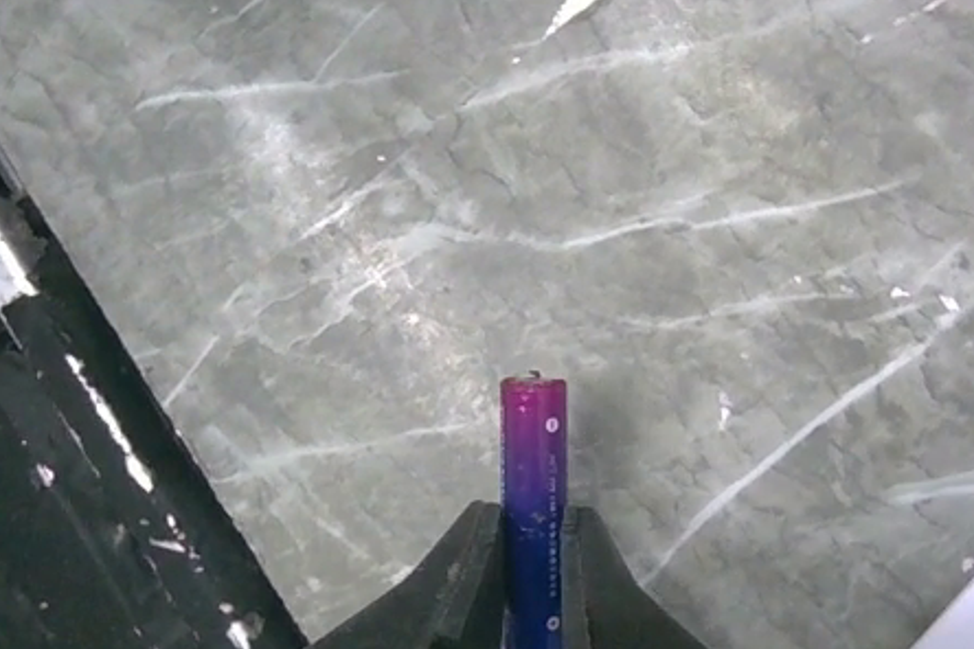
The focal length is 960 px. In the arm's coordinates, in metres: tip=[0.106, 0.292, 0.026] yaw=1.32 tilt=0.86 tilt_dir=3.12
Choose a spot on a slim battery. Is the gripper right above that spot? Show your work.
Slim battery: pixel (534, 435)
Going straight down, the gripper lands at: (560, 507)
Error right in the picture ≈ 0.002 m
Error up in the picture ≈ 0.014 m
Picture right, in the arm's axes = (cos(yaw), sin(yaw)) = (cos(1.32), sin(1.32)) = (0.248, 0.969)
Picture up, in the arm's axes = (-sin(yaw), cos(yaw)) = (-0.969, 0.248)
Move = error right * picture right + error up * picture up = 0.002 * (0.248, 0.969) + 0.014 * (-0.969, 0.248) = (-0.013, 0.005) m
New position = tip + move = (0.106, 0.292) + (-0.013, 0.005) = (0.093, 0.297) m
Length of the move = sqrt((-0.013)^2 + 0.005^2) = 0.014 m
Lined up (within 0.02 m)? 0.014 < 0.02, so yes
